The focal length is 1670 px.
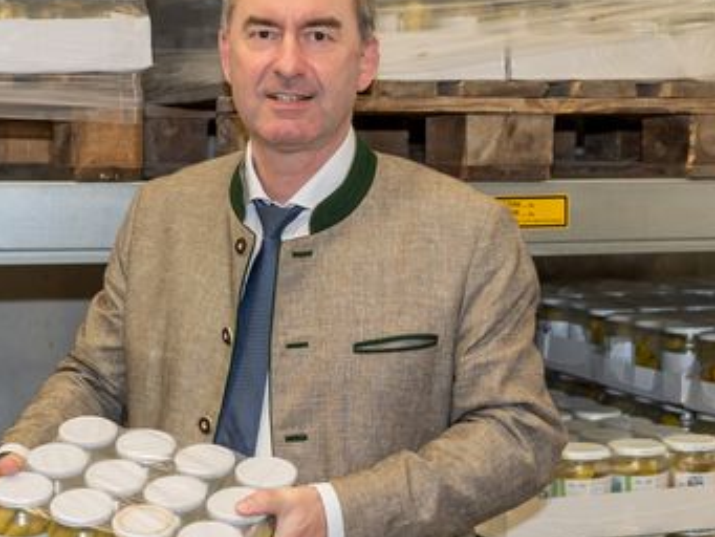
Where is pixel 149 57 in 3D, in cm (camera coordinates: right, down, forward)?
(-43, -44, 342)

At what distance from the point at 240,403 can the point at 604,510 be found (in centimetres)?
120

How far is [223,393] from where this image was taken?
2.98 meters

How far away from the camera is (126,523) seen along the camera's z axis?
2528mm

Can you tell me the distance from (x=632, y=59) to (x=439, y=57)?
47cm

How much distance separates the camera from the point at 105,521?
2549 millimetres

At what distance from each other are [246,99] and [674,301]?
2.20 meters

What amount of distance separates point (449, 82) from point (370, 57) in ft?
2.15

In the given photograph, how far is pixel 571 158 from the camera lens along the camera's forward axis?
4.88 meters

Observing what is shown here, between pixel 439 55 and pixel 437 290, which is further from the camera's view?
pixel 439 55

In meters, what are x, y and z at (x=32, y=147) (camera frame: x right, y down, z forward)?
(-0.73, -0.27, 3.72)

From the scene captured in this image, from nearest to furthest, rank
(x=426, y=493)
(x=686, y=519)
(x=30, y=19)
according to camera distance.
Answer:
(x=426, y=493)
(x=30, y=19)
(x=686, y=519)

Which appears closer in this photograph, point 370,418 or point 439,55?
point 370,418

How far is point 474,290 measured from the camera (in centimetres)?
295

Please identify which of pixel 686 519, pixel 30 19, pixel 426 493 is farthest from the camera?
pixel 686 519

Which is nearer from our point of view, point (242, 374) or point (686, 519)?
point (242, 374)

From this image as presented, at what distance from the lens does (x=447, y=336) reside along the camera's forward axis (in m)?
2.94

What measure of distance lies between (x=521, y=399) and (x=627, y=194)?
1.12 metres

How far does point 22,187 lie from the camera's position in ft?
11.0

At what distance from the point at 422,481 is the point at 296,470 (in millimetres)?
227

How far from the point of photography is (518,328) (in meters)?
2.98

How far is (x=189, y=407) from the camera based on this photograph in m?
3.02

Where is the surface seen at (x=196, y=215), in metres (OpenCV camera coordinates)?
(-0.30, -0.10, 3.14)
